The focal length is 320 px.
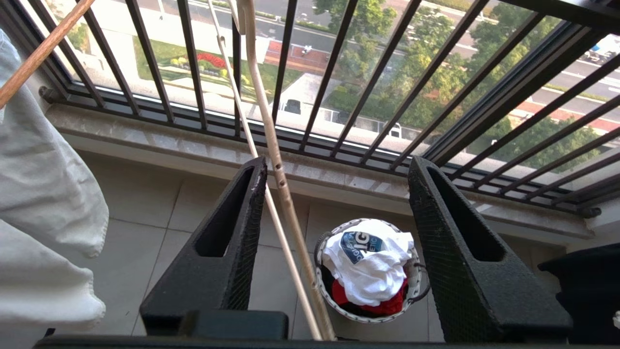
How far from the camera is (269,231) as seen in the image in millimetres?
1435

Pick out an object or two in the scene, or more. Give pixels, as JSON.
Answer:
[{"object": "hanger", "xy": [271, 146]}, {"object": "laundry basket", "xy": [320, 286]}, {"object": "window railing", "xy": [339, 87]}]
